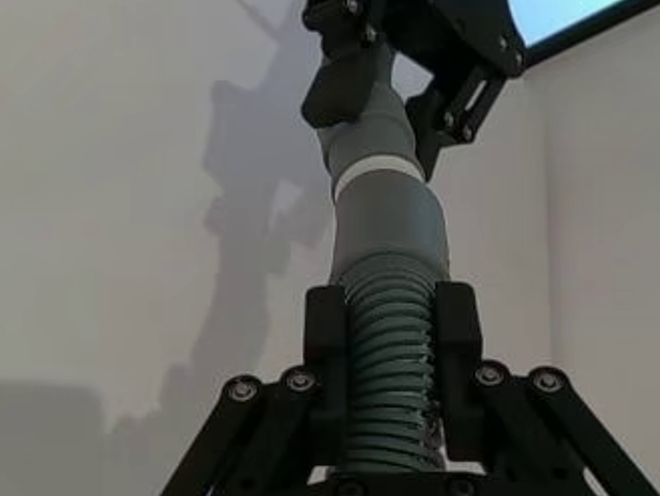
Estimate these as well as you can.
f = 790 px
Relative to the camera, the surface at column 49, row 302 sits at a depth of 12.0 inches.
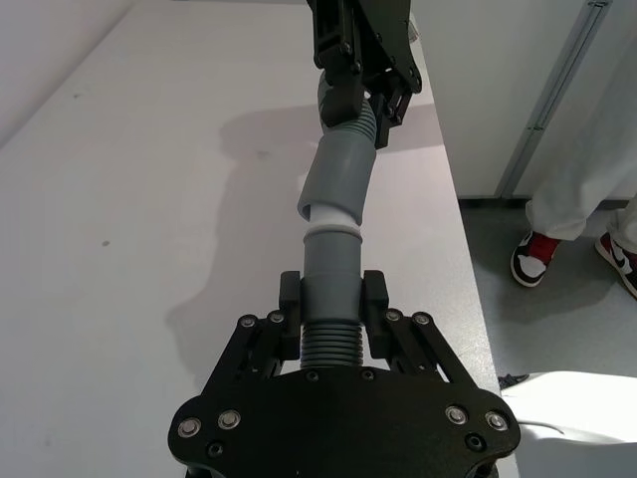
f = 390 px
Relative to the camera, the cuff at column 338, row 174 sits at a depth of 7.6 inches.
